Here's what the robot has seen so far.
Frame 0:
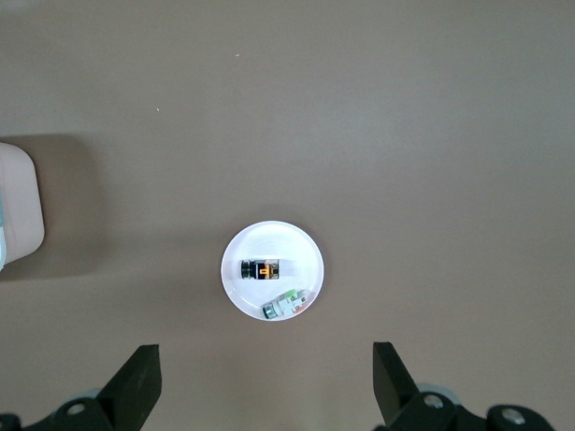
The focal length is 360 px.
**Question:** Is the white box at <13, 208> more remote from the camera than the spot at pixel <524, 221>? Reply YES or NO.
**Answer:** NO

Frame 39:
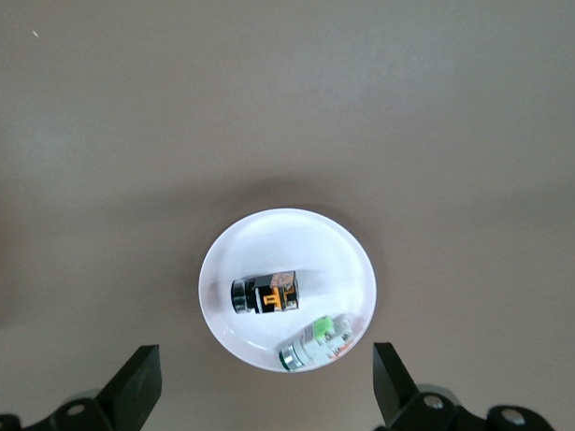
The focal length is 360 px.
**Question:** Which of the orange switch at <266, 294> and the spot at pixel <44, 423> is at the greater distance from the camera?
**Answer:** the orange switch at <266, 294>

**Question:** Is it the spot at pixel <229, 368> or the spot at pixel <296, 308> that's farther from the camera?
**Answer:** the spot at pixel <229, 368>

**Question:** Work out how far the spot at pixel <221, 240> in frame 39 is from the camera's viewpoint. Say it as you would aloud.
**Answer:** three hundred seventy-two millimetres

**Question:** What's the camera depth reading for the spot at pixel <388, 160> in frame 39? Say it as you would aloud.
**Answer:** three hundred fifty-nine millimetres

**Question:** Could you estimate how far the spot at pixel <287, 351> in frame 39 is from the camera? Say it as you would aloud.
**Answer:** three hundred ninety-three millimetres

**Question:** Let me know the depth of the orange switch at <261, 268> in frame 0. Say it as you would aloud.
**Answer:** six hundred forty-three millimetres

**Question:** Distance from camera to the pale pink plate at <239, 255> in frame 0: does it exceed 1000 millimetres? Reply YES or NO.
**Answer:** NO

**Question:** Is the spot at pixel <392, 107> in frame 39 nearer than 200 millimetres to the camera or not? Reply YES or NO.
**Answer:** NO

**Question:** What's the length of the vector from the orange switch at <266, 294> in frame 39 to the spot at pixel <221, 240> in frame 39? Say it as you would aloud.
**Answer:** seventy-two millimetres

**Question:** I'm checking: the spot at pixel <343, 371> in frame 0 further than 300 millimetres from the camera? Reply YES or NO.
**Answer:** YES

